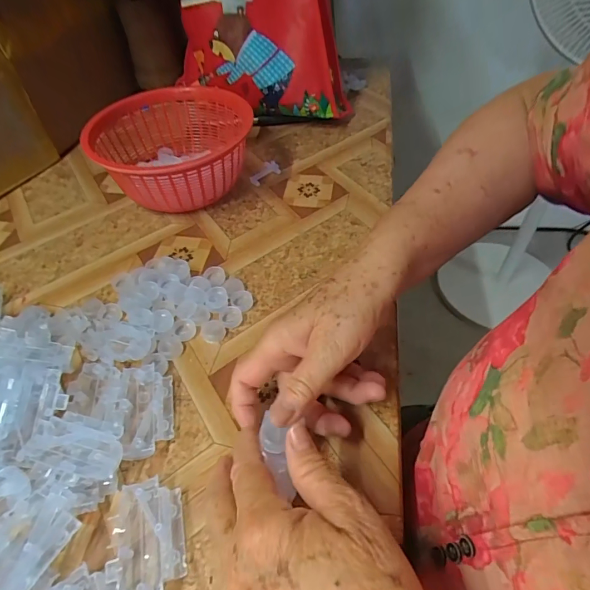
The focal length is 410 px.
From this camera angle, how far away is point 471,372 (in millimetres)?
285

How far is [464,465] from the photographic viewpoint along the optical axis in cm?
26.1

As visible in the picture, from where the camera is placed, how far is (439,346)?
125.0 centimetres

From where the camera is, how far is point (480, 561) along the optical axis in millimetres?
232

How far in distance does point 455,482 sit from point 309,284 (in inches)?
8.29

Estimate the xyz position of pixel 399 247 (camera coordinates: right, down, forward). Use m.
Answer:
(0.071, -0.032, 0.279)

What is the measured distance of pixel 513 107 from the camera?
1.032 ft

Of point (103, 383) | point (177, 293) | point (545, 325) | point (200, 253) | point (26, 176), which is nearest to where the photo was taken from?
point (545, 325)

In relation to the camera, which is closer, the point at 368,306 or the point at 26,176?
the point at 368,306

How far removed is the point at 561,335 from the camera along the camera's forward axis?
0.748 feet

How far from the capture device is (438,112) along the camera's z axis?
1177 millimetres

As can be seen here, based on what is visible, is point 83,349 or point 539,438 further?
point 83,349

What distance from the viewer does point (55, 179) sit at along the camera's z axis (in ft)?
1.86

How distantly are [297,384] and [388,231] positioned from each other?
0.12 m

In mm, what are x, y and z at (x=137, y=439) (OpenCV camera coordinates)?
(-113, 104, 295)

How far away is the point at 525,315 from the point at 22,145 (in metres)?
0.63

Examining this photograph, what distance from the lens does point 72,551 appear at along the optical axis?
26.3 cm

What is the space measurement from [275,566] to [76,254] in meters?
0.40

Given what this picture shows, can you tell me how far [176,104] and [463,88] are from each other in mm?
866

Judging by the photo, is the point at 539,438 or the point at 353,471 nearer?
the point at 539,438

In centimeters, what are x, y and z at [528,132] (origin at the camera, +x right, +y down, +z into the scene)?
(17.2, -12.0, 30.1)

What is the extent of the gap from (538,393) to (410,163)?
1.27 metres

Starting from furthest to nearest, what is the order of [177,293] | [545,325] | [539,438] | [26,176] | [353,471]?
[26,176] → [177,293] → [353,471] → [545,325] → [539,438]
